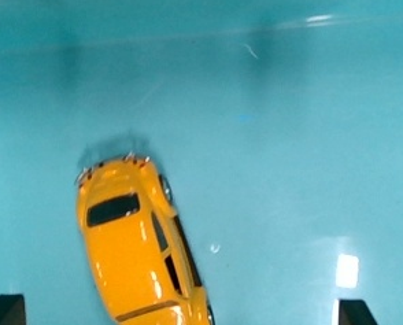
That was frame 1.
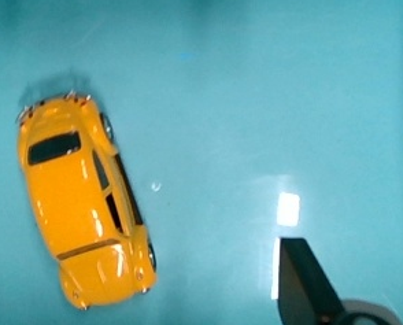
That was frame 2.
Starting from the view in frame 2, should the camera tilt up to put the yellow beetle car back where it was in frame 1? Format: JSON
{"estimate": "yes"}
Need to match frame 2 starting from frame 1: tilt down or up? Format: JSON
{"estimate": "down"}
